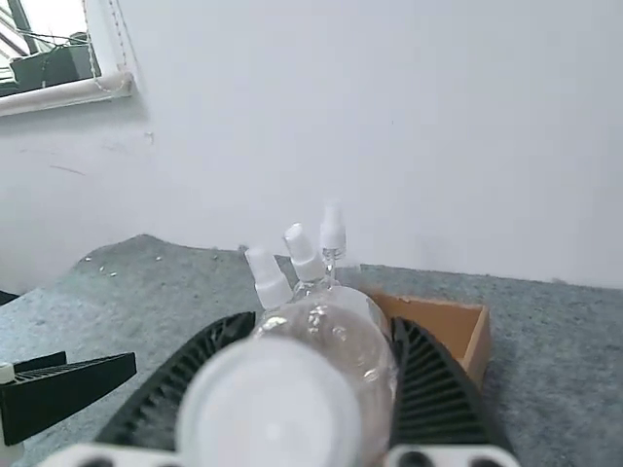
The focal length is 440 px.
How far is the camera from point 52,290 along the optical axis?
637 millimetres

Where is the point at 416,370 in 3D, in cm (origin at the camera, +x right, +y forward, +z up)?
(2.2, 10.2, -3.2)

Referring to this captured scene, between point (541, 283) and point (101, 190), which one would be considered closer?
point (541, 283)

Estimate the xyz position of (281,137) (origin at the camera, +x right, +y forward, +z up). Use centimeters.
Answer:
(-4.7, 53.6, 11.8)

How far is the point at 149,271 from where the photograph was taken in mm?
648

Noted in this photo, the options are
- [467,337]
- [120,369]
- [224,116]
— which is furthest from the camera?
[224,116]

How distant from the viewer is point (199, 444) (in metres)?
0.082

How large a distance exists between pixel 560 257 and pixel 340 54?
1.012 feet

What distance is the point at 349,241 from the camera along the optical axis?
56.0 centimetres

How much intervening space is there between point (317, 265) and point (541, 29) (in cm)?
28.3

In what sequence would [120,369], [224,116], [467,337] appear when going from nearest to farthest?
[120,369], [467,337], [224,116]

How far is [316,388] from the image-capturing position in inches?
3.62

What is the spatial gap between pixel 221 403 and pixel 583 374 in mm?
345

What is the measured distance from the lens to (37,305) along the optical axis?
60.0cm

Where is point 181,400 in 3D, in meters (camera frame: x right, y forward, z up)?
(-0.029, 0.091, -0.034)

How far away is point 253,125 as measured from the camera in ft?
1.788

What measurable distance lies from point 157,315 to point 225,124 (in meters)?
0.253

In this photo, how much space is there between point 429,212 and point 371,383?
1.347ft

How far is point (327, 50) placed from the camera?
466 mm

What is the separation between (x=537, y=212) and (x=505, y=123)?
0.096 meters

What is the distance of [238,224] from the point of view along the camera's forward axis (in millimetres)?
635

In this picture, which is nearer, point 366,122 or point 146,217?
point 366,122
